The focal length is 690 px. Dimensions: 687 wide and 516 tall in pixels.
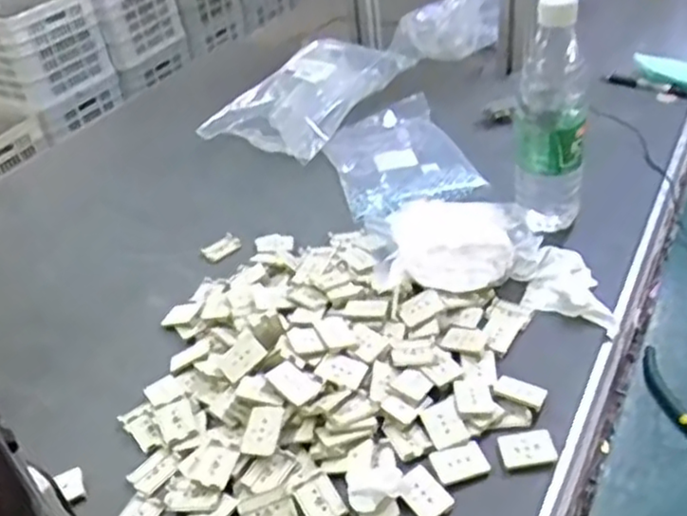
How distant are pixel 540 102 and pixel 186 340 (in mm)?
391

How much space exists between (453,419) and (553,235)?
0.278 metres

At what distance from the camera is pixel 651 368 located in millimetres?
578

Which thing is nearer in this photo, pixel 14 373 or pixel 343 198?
pixel 14 373

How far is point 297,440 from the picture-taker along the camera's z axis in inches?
20.28

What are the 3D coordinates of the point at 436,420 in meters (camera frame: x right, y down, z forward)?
(0.069, 0.122, 0.517)

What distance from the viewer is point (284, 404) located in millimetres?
521

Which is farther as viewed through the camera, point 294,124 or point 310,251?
point 294,124

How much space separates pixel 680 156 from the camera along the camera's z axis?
778mm

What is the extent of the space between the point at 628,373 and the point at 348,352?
24.9 cm

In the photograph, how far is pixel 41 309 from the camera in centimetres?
69.6

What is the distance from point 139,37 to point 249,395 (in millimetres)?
1933

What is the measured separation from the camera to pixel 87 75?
210.8cm

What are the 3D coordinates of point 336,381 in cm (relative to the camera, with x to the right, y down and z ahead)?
(-0.6, 9.8, 54.6)

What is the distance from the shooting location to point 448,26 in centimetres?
100.8

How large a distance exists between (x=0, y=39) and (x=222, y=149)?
1469 mm

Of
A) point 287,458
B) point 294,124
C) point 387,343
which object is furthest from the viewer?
point 294,124

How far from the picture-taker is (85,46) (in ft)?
6.807

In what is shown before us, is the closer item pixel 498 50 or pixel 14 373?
pixel 14 373

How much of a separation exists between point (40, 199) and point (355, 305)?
1.505ft

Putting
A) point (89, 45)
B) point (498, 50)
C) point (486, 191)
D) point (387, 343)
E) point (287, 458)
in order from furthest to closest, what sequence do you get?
point (89, 45) > point (498, 50) > point (486, 191) > point (387, 343) > point (287, 458)

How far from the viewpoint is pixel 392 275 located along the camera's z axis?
613 mm

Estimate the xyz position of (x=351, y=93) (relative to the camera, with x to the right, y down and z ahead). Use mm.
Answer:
(10, -208, 871)
